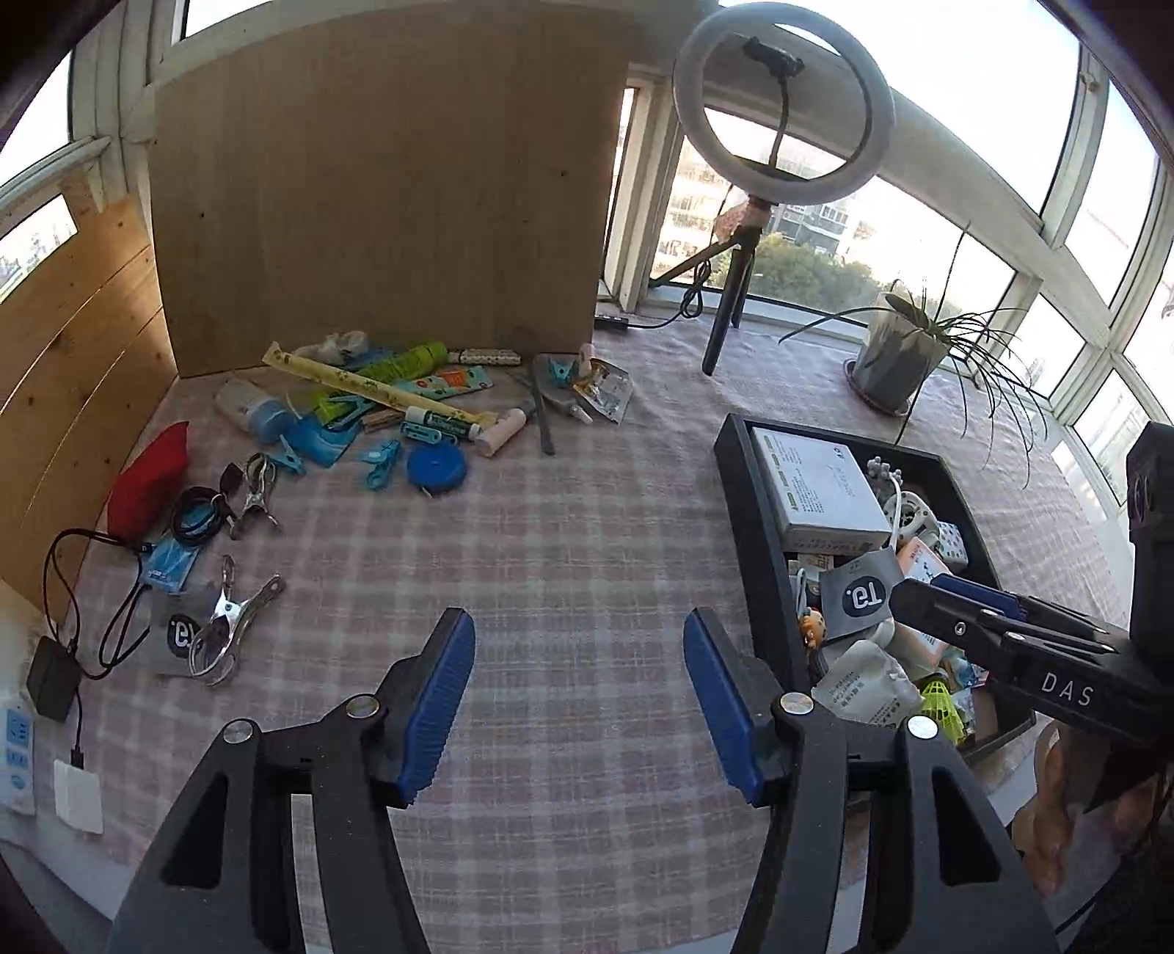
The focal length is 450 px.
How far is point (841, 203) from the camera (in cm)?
50.9
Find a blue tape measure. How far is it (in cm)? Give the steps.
Position in the image: (438, 468)
Edge pixels: (406, 476), (465, 461)
Size in the image = √((465 − 406)² + (476 − 461)²) = 61 px
Real size ≈ 5.2 cm
Depth = focal length × real size / size in the image = 450 × 5.2 / 61 = 38.4 cm
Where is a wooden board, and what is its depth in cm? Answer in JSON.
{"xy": [405, 173], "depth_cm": 33.6}
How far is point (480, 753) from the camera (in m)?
0.246
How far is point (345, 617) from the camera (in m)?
0.285
